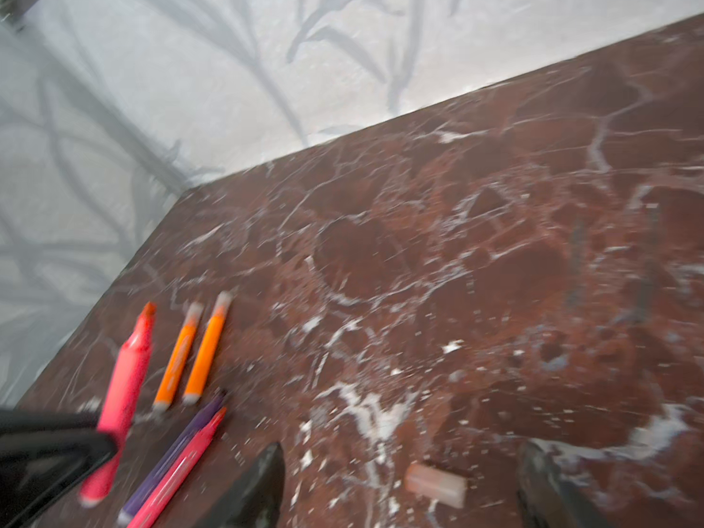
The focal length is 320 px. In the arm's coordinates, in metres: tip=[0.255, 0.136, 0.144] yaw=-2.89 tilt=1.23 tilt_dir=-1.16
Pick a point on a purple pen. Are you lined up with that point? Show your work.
Purple pen: at (213, 406)
Spot straight below the gripper: (491, 517)
Error right in the picture ≈ -0.251 m
Error up in the picture ≈ 0.096 m
Picture right, in the arm's axes = (cos(yaw), sin(yaw)) = (cos(-2.89), sin(-2.89)) = (-0.969, -0.249)
Picture up, in the arm's axes = (-sin(yaw), cos(yaw)) = (0.249, -0.969)
Move = error right × picture right + error up × picture up = -0.251 × (-0.969, -0.249) + 0.096 × (0.249, -0.969) = (0.267, -0.031) m
Target = tip + move = (0.255, 0.136) + (0.267, -0.031) = (0.522, 0.105) m
Distance to move = √(0.267² + (-0.031)²) = 0.269 m
Lined up (within 0.02 m)? 0.269 ≥ 0.02, so no
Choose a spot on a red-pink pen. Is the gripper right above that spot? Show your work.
Red-pink pen: at (156, 502)
Spot straight below the gripper: (491, 517)
Error right in the picture ≈ -0.281 m
Error up in the picture ≈ 0.024 m
Picture right, in the arm's axes = (cos(yaw), sin(yaw)) = (cos(-2.89), sin(-2.89)) = (-0.969, -0.249)
Picture up, in the arm's axes = (-sin(yaw), cos(yaw)) = (0.249, -0.969)
Move = error right × picture right + error up × picture up = -0.281 × (-0.969, -0.249) + 0.024 × (0.249, -0.969) = (0.278, 0.047) m
Target = tip + move = (0.255, 0.136) + (0.278, 0.047) = (0.533, 0.183) m
Distance to move = √(0.278² + 0.047²) = 0.282 m
Lined up (within 0.02 m)? 0.282 ≥ 0.02, so no
